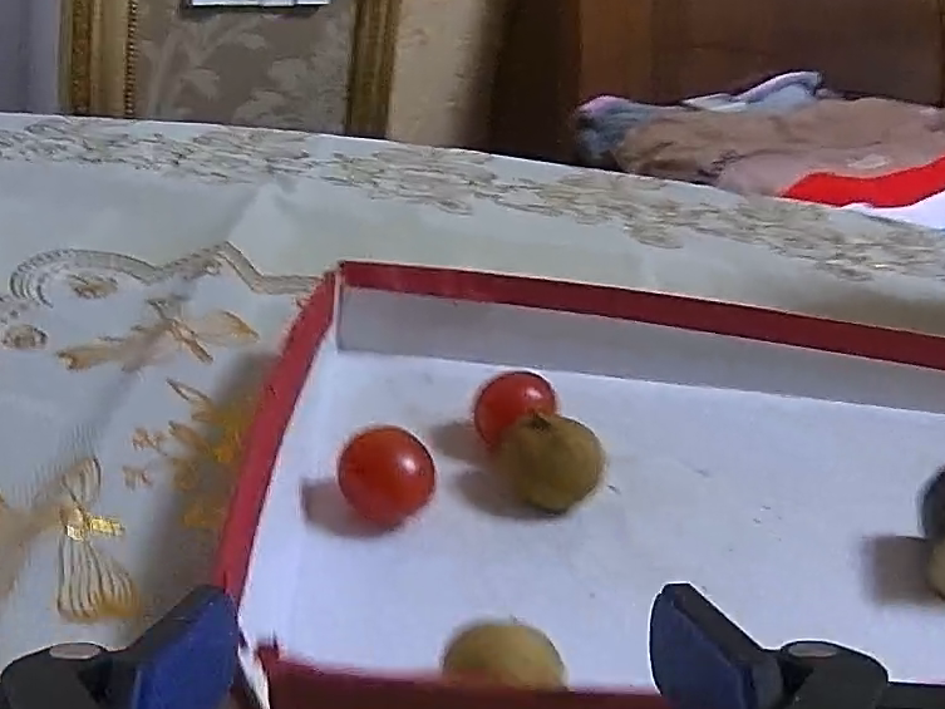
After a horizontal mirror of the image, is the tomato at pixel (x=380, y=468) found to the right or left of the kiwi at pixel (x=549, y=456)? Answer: Right.
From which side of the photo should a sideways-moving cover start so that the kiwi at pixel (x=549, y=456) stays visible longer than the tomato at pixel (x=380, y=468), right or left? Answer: Left.
